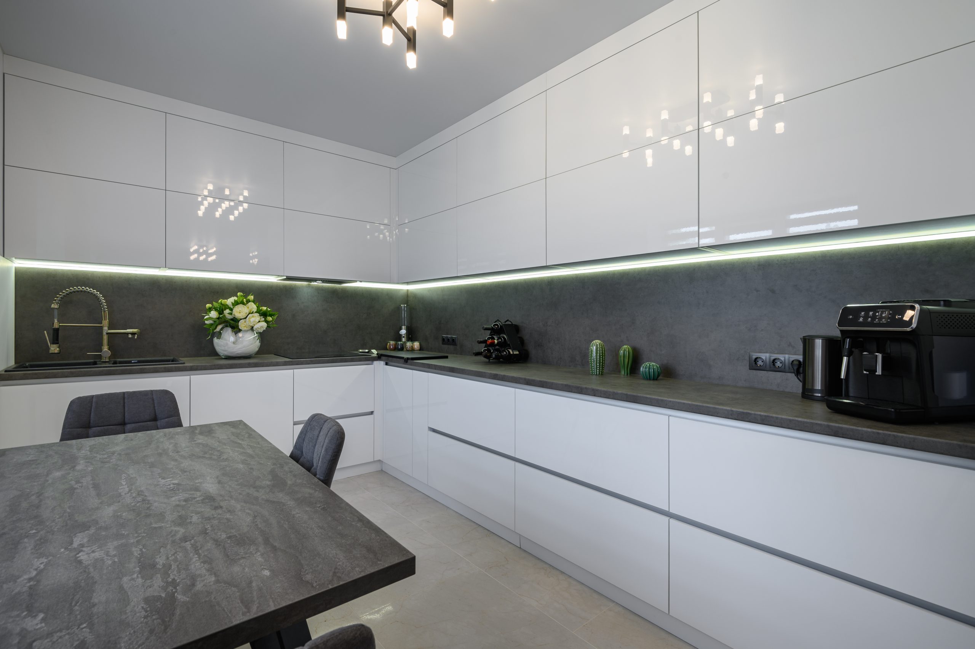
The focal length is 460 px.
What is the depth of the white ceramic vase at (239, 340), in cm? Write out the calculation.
Edges: (213, 341), (260, 341)
True span ~ 33.8 cm
Apparent span = 260 - 213 = 47 px
Distance from the camera = focal length * true span / apparent span = 460 * 33.8 / 47 = 330.8 cm
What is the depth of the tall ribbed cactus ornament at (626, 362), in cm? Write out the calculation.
Edges: (625, 345), (625, 376)
True span ~ 17.3 cm
Apparent span = 376 - 345 = 31 px
Distance from the camera = focal length * true span / apparent span = 460 * 17.3 / 31 = 256.7 cm
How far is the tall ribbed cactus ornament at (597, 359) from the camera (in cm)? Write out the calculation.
Edges: (596, 339), (596, 375)
True span ~ 20.2 cm
Apparent span = 375 - 339 = 36 px
Distance from the camera = focal length * true span / apparent span = 460 * 20.2 / 36 = 258.1 cm
